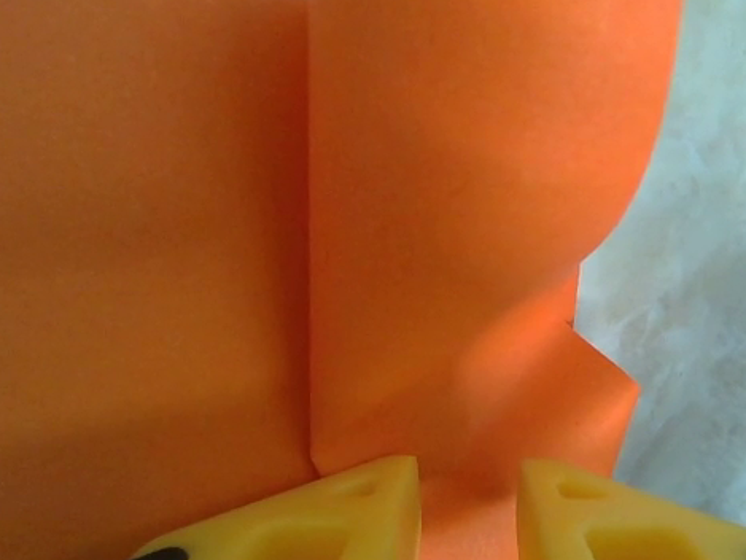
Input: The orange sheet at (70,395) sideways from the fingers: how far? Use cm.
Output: 3.9 cm to the left
